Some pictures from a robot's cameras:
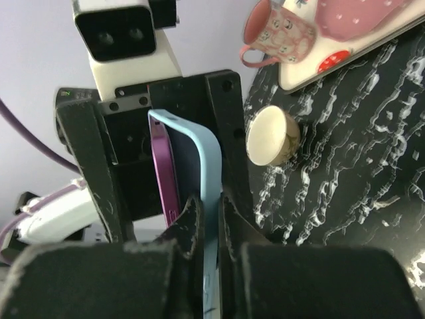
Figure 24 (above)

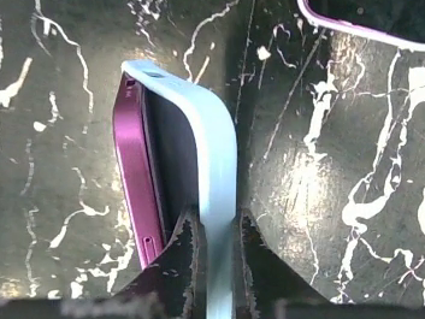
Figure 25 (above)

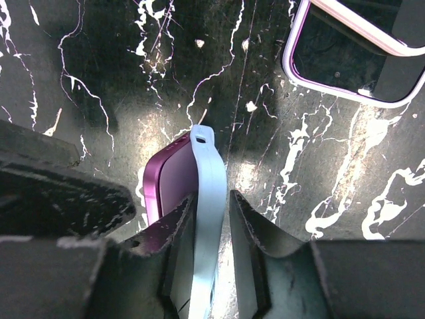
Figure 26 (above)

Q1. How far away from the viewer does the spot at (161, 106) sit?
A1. 170 mm

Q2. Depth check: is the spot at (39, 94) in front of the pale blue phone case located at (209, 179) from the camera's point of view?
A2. No

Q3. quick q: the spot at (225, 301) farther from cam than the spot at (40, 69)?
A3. Yes

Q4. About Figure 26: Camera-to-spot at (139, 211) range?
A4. 205 mm

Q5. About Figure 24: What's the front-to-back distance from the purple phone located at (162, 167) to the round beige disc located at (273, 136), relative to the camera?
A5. 383 mm

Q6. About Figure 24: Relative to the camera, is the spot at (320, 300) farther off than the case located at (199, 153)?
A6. No

